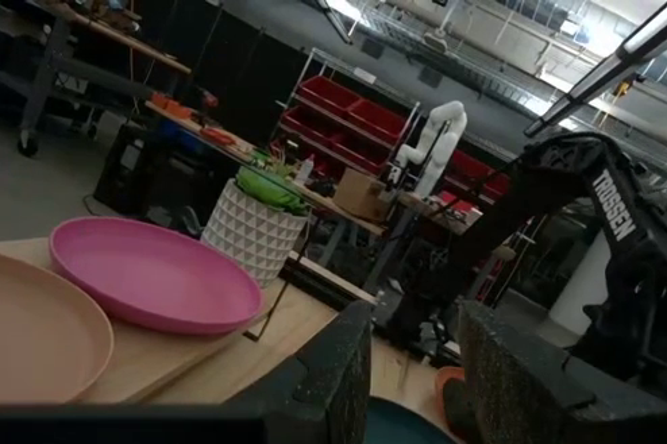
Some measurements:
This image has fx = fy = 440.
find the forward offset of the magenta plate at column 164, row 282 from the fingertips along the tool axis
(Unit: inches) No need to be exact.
13 in
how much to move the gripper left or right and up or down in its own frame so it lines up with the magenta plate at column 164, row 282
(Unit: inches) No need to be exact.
9 in to the left; 5 in down
